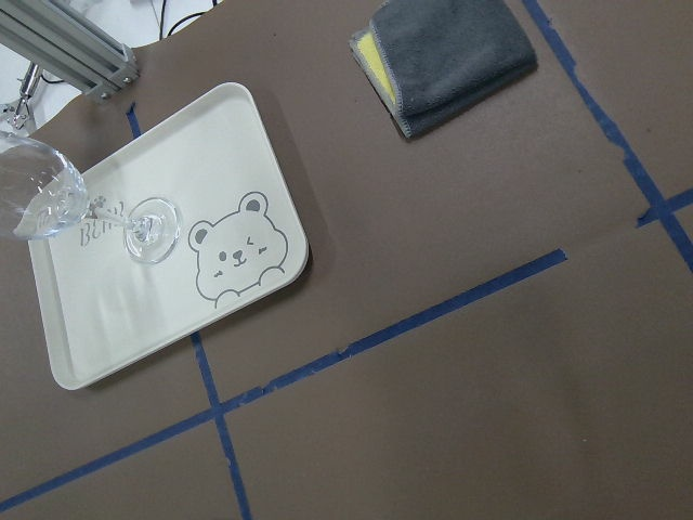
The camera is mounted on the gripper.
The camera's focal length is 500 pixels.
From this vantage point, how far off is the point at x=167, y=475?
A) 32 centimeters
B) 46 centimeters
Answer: B
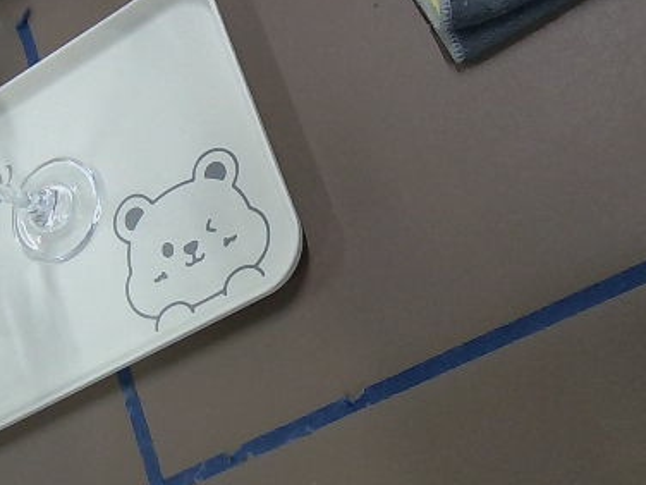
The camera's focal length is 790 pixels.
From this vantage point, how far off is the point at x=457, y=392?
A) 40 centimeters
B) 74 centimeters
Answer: A
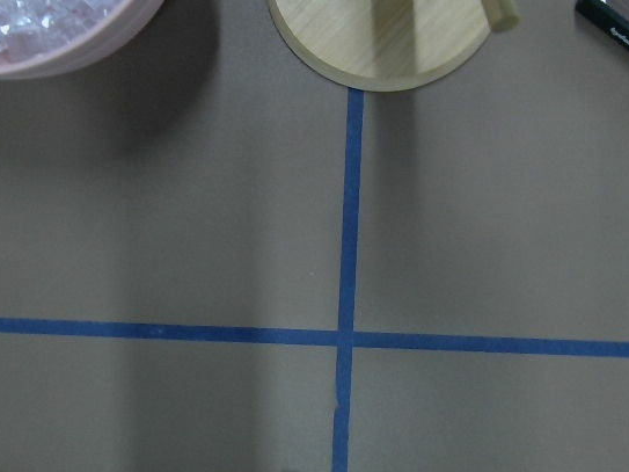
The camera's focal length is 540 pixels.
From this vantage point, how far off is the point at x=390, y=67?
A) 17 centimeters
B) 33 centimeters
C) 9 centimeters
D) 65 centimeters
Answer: B
